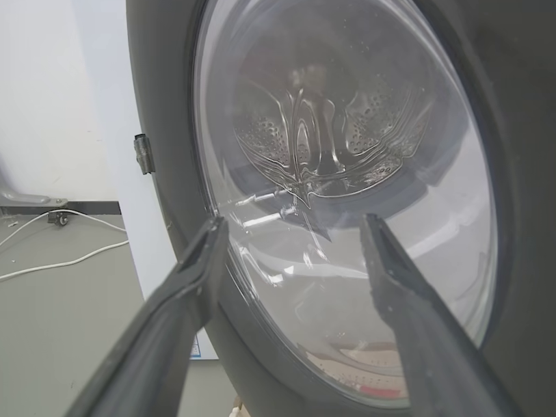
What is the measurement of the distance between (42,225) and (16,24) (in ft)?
1.977

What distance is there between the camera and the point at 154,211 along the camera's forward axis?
1.587 ft

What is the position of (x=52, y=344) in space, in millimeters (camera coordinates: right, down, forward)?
(-479, 290, 735)

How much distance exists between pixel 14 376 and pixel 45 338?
9.5 cm

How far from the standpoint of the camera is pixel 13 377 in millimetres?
667

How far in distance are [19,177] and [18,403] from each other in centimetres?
77.5

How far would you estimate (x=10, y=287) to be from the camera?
0.895m

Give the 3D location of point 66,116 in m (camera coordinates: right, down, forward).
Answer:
(-0.623, -0.272, 1.020)

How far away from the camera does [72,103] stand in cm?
99.9

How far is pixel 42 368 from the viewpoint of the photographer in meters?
0.684

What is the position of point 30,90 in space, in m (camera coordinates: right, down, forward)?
(-0.708, -0.338, 0.984)

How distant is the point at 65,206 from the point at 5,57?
1.538 ft

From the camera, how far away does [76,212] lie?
117.8cm

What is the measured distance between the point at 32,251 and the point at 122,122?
2.770ft

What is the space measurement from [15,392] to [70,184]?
68.2 cm

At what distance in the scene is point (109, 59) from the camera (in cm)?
38.3

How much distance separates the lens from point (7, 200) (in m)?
1.141

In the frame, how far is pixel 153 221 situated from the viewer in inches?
19.44
